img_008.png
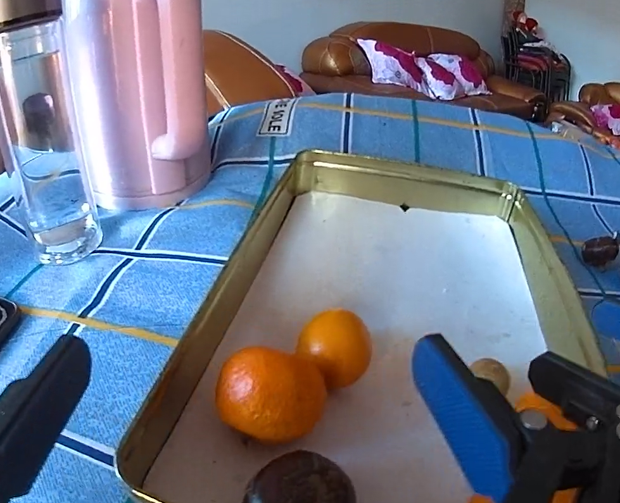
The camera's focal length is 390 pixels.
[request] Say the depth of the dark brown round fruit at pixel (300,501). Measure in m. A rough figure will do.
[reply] 0.11 metres
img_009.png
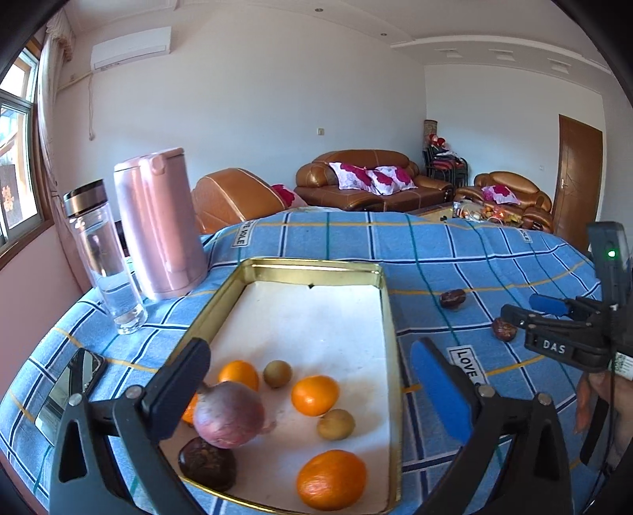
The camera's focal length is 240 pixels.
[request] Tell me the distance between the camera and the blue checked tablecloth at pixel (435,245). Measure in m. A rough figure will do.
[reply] 0.39 metres
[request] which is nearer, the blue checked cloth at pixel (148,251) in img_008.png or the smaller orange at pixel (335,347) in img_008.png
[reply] the smaller orange
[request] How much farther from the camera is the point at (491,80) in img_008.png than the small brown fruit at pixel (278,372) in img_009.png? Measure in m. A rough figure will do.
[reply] 2.82 metres
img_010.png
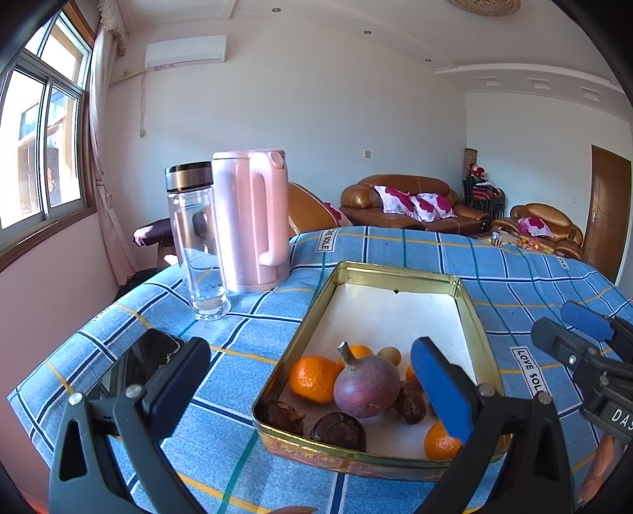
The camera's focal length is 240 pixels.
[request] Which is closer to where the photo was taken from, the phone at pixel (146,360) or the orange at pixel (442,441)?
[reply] the orange
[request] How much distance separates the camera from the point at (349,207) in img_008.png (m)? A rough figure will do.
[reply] 0.32 metres
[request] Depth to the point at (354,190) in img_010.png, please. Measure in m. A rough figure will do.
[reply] 2.59 metres
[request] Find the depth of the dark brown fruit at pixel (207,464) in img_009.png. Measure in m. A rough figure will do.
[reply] 0.12 metres
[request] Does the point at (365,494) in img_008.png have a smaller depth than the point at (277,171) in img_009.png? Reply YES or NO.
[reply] YES
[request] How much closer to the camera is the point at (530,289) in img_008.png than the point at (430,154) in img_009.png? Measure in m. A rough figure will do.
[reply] 3.08 metres
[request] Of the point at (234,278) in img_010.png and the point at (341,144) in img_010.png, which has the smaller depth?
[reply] the point at (234,278) in img_010.png
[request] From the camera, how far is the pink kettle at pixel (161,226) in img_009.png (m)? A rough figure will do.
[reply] 0.25 metres
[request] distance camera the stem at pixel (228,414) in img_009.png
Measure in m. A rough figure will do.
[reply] 0.12 metres
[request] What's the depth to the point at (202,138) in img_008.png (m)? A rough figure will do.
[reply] 0.27 metres
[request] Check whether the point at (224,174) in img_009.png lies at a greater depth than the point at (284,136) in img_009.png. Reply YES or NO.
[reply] NO
